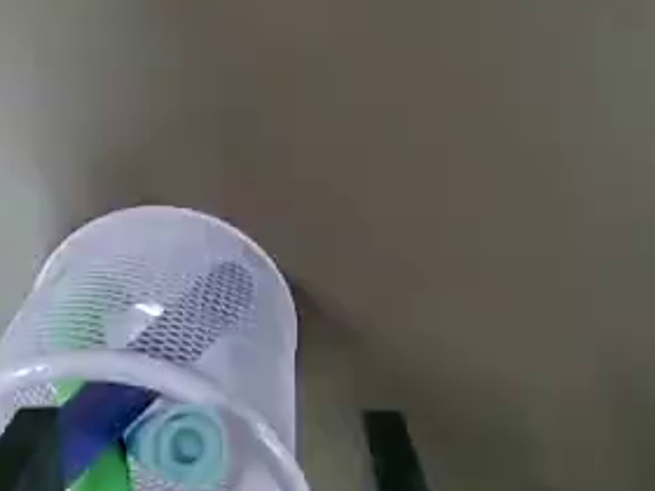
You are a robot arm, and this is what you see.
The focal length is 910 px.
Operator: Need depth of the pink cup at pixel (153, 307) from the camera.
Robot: 197 millimeters
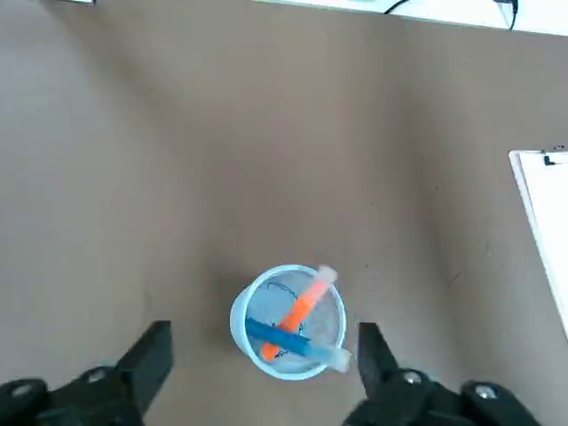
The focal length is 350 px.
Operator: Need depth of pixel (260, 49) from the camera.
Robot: 454 millimeters
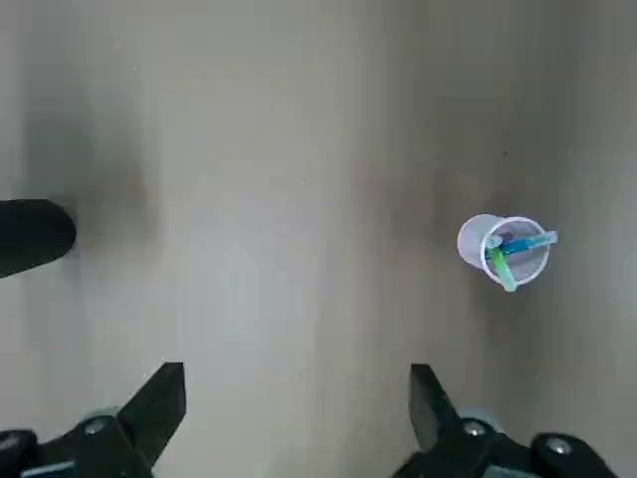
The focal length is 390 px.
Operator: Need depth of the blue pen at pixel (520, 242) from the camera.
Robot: 505 millimeters
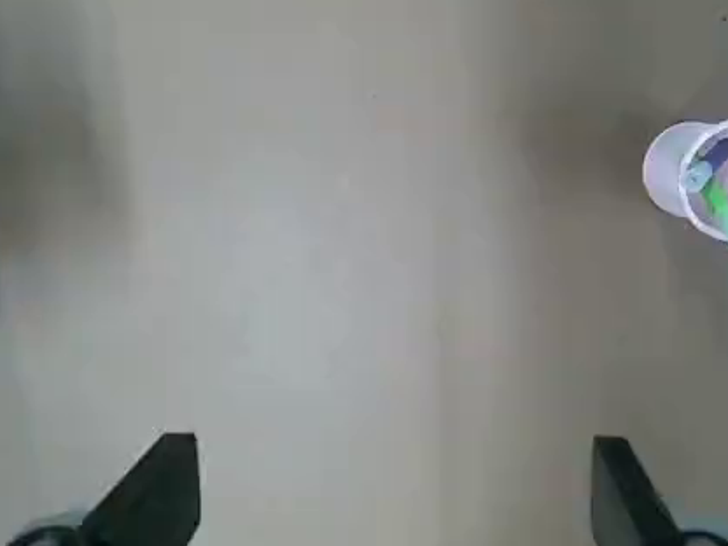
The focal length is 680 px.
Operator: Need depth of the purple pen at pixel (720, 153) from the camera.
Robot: 507 millimeters
